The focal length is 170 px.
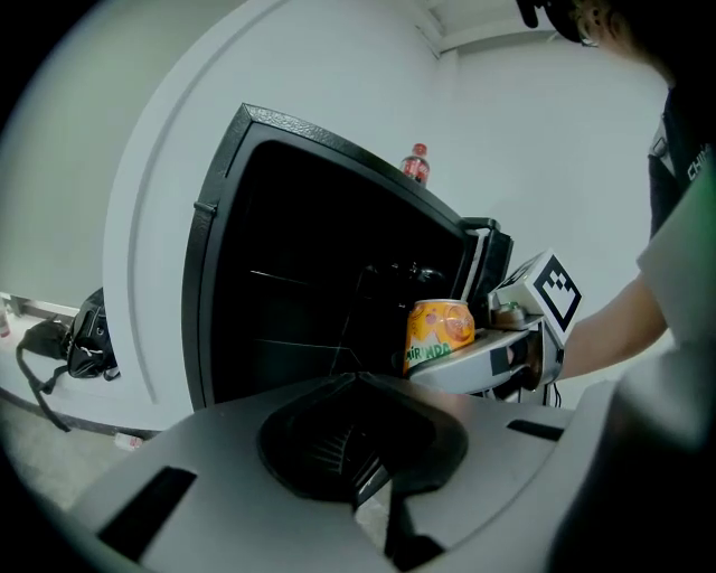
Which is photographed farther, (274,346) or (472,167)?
(472,167)

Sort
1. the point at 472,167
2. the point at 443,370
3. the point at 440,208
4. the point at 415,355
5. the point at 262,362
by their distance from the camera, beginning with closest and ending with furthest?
the point at 443,370 → the point at 415,355 → the point at 440,208 → the point at 262,362 → the point at 472,167

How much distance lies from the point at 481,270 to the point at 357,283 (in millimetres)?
362

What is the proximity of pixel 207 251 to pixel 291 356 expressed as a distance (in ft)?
1.427

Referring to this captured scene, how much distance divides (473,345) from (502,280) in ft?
0.645

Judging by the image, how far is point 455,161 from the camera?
0.552 meters

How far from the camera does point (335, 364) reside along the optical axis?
0.556m

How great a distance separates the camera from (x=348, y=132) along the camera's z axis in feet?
1.381

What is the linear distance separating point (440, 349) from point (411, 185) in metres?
0.192

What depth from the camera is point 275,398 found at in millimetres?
62

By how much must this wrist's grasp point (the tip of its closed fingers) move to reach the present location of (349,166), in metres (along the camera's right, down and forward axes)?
(-0.017, -0.180, 0.047)

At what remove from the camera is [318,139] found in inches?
5.37

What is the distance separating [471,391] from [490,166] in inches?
32.49

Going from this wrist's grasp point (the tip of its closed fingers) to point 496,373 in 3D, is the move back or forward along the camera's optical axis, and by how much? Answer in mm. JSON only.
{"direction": "back", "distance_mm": 22}

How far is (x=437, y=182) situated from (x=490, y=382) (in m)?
0.713

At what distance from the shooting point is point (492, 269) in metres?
0.232

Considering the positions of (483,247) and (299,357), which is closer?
(483,247)

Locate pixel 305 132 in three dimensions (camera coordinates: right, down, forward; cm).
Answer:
(-5.2, -15.3, 13.0)

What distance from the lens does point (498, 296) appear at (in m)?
0.157

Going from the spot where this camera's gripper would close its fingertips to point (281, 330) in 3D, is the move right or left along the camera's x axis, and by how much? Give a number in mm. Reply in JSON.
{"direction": "left", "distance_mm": 229}

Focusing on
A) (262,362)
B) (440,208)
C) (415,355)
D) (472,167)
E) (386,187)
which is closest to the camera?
(415,355)

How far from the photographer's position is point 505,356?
8.9 cm

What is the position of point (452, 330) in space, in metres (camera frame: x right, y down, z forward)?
(0.074, 0.035, 0.122)

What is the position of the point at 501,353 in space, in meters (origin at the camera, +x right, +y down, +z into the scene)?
(0.098, 0.046, 0.091)

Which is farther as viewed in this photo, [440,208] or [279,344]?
[279,344]

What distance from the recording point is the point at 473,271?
0.254 metres

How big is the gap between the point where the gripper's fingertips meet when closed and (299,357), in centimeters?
45.5
